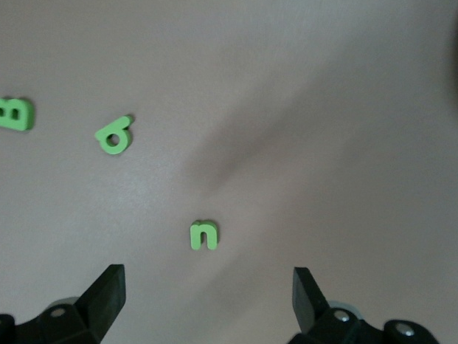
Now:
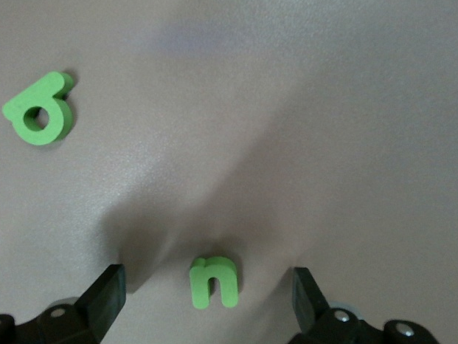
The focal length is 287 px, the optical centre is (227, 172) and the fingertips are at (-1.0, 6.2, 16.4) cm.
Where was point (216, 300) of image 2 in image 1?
[204, 245]
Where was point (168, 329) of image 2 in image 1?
[176, 261]
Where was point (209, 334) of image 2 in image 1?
[199, 266]
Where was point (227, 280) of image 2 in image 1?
[211, 234]
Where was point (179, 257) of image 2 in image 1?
[185, 220]
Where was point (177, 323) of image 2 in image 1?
[181, 258]
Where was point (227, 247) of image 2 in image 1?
[213, 215]
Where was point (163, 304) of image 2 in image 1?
[173, 247]
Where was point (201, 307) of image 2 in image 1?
[196, 248]
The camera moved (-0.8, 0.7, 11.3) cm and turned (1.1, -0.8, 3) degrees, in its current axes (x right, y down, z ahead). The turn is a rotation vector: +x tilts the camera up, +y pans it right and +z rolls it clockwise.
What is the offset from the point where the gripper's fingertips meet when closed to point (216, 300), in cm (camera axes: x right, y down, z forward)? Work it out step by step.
Match in image 1: (204, 245)
Lens distortion: small
Without the rotation = (204, 245) rotated by (-1.1, 0.8, -3) degrees = (212, 252)
Disparity in y = 252 - 300 = -48 px
Pixels from centre = 252 - 172 = 80 px
Depth = (focal length * move down - pixels from centre * move ahead) / disparity = (287 * 0.7 - 80 * 11.3) / (-48) = (200.9 - 904) / (-48) = -703.1 / (-48) = 14.6 cm
Right of the camera = (x - centre x) * depth / focal length = (216 - 227) * 14.6 / 287 = -0.6 cm
Down from the camera = (y - centre y) * depth / focal length = (300 - 172) * 14.6 / 287 = 6.5 cm
Offset = (right, down, depth) - fingertips = (-0.6, 6.5, 14.6) - (-1.0, 6.2, 16.4) = (0.4, 0.3, -1.8) cm
Between the fingers? yes
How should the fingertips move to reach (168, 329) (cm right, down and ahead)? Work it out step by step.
Match in image 1: (176, 261)
Lens distortion: small
Without the rotation = (176, 261) rotated by (-1.1, 0.8, -3) degrees = (185, 269)
Disparity in y = 269 - 329 = -60 px
Pixels from centre = 269 - 172 = 97 px
Depth = (focal length * move down - pixels from centre * move ahead) / disparity = (287 * 0.7 - 97 * 11.3) / (-60) = (200.9 - 1096.1) / (-60) = -895.2 / (-60) = 14.9 cm
Right of the camera = (x - centre x) * depth / focal length = (168 - 227) * 14.9 / 287 = -3.1 cm
Down from the camera = (y - centre y) * depth / focal length = (329 - 172) * 14.9 / 287 = 8.2 cm
Offset = (right, down, depth) - fingertips = (-3.1, 8.2, 14.9) - (-1.0, 6.2, 16.4) = (-2.1, 2.0, -1.5) cm
Between the fingers? no
